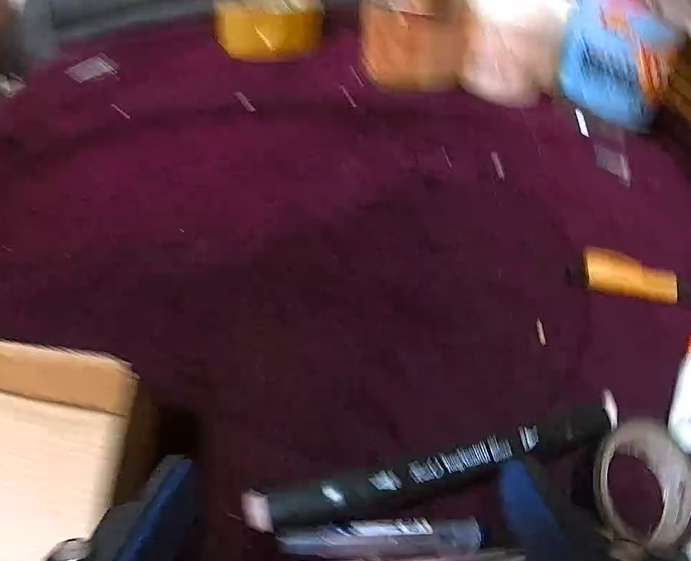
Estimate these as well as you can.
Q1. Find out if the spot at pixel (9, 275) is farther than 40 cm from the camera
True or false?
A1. false

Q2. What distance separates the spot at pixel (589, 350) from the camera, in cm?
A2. about 18.9 cm

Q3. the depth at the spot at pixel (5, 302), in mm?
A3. about 196 mm

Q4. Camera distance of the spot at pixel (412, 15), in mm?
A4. about 301 mm

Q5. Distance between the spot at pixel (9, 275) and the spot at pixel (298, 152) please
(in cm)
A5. about 20.2 cm

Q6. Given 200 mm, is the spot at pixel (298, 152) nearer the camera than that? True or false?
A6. false

